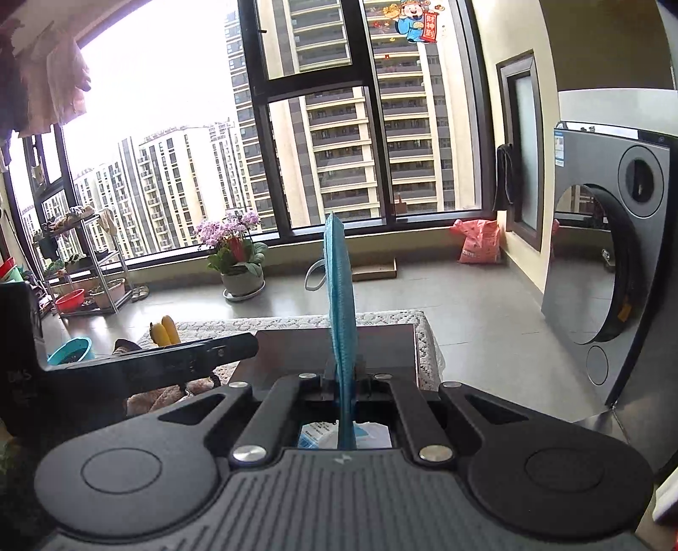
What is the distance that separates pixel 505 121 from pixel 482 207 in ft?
1.99

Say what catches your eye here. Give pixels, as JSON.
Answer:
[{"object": "blue face mask", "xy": [339, 288]}]

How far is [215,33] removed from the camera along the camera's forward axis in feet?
4.65

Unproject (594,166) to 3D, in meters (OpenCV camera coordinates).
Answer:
(0.767, -0.361, 0.679)

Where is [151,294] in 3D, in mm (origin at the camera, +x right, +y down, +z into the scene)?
(-1507, 72, 2172)

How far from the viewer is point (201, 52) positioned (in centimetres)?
148.6

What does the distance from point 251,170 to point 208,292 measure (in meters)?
0.86

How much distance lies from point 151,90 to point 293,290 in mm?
1769

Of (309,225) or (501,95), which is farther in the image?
(309,225)

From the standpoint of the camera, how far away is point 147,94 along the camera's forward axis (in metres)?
1.62

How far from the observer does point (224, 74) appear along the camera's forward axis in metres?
1.58

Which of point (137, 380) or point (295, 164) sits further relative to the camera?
point (295, 164)

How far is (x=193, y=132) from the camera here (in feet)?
5.87

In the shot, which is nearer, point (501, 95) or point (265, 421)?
point (265, 421)

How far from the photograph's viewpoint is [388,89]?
1.59 m

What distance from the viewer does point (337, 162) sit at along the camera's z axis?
1.84 m

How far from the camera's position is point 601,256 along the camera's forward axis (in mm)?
652

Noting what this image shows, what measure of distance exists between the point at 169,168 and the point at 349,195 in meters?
1.32
